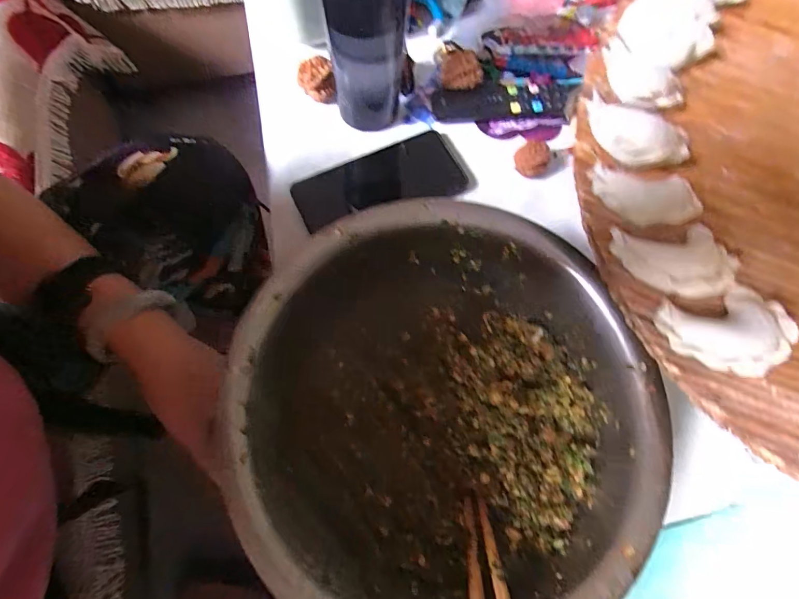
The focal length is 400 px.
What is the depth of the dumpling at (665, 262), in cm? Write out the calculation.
Opposite edges: (622, 265), (735, 259)
Actual size parallel to the image plane ≈ 6.2 cm
Apparent size = √((735 − 622)² + (265 − 259)²) = 113 px
Distance from the camera = focal length × actual size ÷ apparent size = 400 × 6.2 ÷ 113 = 21.9 cm
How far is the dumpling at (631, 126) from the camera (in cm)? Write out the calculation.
Opposite edges: (588, 121), (689, 156)
Actual size parallel to the image plane ≈ 6.5 cm
Apparent size = √((689 − 588)² + (156 − 121)²) = 107 px
Distance from the camera = focal length × actual size ÷ apparent size = 400 × 6.5 ÷ 107 = 24.3 cm
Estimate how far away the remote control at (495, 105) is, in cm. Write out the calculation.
Opposite edges: (430, 104), (575, 94)
Actual size parallel to the image plane ≈ 15.3 cm
Apparent size = √((575 − 430)² + (104 − 94)²) = 145 px
Distance from the camera = focal length × actual size ÷ apparent size = 400 × 15.3 ÷ 145 = 42.2 cm
